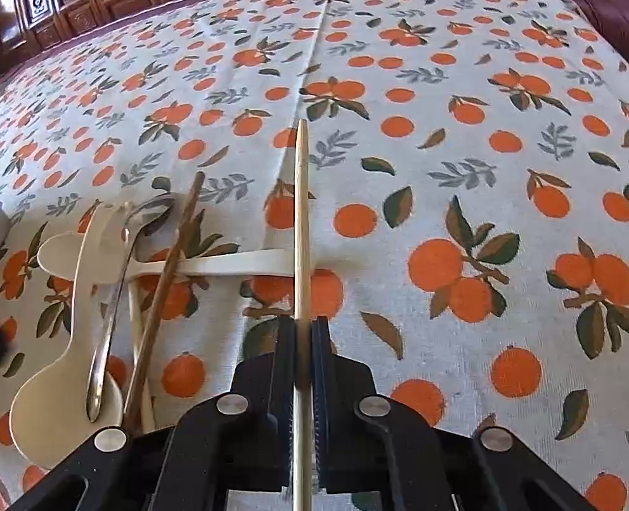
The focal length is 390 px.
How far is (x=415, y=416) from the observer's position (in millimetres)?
77

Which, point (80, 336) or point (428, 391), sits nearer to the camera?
point (428, 391)

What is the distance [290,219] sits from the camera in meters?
0.20

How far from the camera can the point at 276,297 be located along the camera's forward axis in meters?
0.17

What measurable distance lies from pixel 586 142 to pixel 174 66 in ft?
1.24

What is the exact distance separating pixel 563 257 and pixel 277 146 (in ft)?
0.57

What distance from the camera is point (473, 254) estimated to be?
166 mm

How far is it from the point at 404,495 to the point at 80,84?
545mm

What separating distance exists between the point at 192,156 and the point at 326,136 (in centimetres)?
9.1

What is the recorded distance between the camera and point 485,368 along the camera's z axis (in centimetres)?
13.6

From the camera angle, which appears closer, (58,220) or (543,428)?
(543,428)

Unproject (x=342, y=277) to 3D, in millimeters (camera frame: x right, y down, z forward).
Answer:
(12, 10, 172)

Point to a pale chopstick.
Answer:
[302,217]

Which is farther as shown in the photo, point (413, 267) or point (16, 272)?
point (16, 272)

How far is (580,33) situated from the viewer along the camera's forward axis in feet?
0.90

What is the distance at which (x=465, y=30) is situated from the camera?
0.974ft

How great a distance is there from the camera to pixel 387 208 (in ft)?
0.63

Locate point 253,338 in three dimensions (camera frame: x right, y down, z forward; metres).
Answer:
(-0.026, 0.036, 0.163)
